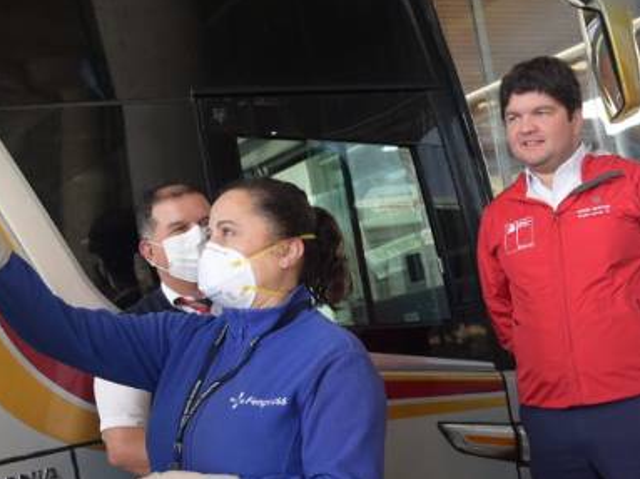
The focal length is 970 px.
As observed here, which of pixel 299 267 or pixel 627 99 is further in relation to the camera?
pixel 627 99

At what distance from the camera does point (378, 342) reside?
115 inches

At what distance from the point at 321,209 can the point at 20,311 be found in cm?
107

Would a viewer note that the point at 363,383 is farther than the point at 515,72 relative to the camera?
No

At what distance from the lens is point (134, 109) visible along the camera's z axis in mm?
2622

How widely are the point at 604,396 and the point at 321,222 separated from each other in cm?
100

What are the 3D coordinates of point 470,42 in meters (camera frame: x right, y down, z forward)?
(1.83, -2.38, 11.85)

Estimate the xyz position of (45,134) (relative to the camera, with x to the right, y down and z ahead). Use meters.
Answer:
(-0.68, -0.26, 2.47)

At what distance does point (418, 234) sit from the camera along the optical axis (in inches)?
126

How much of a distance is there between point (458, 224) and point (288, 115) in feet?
2.47

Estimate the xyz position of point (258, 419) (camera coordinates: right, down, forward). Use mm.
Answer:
(-122, 359, 1918)

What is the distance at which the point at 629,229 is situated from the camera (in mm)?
2913

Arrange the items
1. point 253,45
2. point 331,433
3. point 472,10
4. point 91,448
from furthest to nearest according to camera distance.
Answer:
point 472,10
point 253,45
point 91,448
point 331,433

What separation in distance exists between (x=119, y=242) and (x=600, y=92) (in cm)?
169

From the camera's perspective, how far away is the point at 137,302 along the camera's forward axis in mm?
2524

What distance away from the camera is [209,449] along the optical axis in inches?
76.5

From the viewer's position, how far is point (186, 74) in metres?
2.72

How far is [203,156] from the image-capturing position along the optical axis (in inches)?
106

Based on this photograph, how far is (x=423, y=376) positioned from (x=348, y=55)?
1.02m

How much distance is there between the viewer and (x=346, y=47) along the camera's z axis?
3048mm

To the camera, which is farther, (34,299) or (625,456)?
(625,456)

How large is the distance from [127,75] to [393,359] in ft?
3.69

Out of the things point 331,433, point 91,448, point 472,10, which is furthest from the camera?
point 472,10
